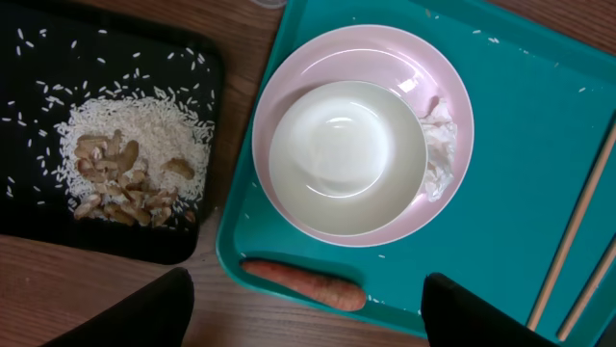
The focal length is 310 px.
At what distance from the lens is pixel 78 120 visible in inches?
10.48

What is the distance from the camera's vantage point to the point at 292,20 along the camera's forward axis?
248 millimetres

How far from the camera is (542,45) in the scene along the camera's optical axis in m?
0.26

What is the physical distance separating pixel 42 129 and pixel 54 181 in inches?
1.84

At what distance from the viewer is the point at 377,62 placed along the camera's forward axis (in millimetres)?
259

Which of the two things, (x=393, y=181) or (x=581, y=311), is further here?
(x=581, y=311)

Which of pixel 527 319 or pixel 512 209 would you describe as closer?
pixel 512 209

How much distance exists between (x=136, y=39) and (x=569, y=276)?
0.47 m

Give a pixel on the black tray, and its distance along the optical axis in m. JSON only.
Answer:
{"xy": [39, 231], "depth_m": 0.278}

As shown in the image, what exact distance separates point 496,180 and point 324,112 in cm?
17.7

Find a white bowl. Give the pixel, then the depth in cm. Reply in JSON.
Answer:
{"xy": [347, 158], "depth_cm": 28.0}

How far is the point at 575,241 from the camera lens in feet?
1.03

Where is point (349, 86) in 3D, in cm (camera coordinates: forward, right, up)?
(24.8, 3.2, 6.9)

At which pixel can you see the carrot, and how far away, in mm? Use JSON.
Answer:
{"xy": [303, 282], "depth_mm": 295}

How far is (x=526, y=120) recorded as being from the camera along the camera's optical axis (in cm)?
28.3

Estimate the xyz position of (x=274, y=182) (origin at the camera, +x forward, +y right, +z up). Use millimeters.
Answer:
(264, -29, -7)

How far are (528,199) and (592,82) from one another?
116mm

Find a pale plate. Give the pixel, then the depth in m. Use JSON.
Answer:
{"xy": [288, 78], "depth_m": 0.252}

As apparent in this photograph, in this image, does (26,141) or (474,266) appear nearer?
(26,141)

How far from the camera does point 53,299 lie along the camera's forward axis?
312mm

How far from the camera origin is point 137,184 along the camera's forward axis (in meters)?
0.27
